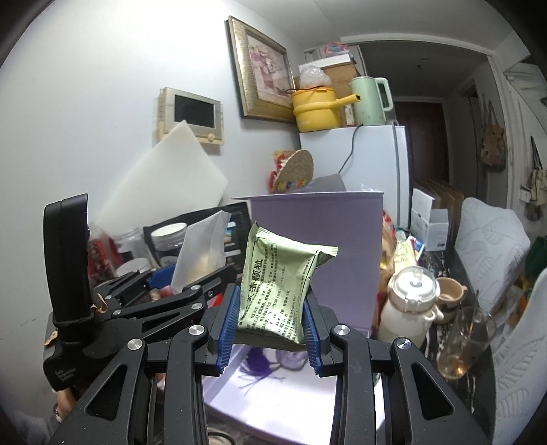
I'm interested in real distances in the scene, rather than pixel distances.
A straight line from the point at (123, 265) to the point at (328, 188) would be 0.486 metres long.
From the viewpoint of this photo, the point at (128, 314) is 0.112 metres away.
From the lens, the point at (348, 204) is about 0.288 metres away.
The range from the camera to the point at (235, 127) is 0.686 metres.
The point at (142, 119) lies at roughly 0.397 metres from the camera.
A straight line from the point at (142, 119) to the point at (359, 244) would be 0.546 metres long.
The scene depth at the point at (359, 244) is 0.295 metres.
